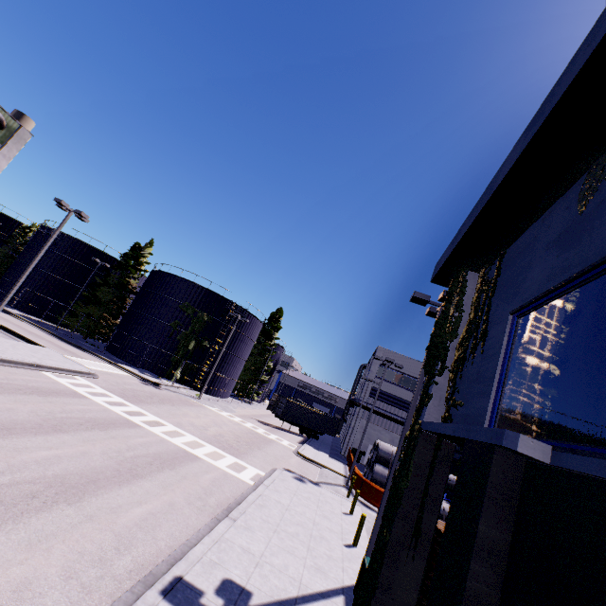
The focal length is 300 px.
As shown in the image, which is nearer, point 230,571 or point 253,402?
point 230,571

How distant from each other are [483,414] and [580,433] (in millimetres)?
2385

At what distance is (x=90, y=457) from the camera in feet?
34.7

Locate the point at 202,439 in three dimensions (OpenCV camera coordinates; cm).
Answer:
(-622, 844, 1869)

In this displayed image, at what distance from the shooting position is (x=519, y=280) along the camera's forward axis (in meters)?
6.48

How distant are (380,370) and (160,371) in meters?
28.4

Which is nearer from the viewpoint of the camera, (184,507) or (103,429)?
(184,507)

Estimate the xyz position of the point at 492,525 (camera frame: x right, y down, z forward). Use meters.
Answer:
(2.51, 2.94, 4.01)

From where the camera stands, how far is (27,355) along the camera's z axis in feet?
63.3

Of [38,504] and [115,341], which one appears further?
[115,341]

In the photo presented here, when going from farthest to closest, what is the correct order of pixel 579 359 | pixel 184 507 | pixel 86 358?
pixel 86 358 > pixel 184 507 > pixel 579 359

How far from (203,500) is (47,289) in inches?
1804

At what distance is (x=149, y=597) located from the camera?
5.75 meters

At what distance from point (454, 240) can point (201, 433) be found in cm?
1895

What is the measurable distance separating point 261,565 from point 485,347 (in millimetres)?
8240

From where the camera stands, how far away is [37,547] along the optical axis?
612 centimetres

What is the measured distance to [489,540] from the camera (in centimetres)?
396

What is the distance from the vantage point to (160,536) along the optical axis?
319 inches

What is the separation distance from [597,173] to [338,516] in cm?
1630

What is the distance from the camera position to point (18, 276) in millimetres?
42625

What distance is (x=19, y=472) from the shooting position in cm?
815

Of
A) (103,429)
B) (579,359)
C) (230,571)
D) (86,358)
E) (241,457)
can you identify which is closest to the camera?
(579,359)

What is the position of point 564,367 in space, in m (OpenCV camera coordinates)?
(3.72, 0.92, 4.30)
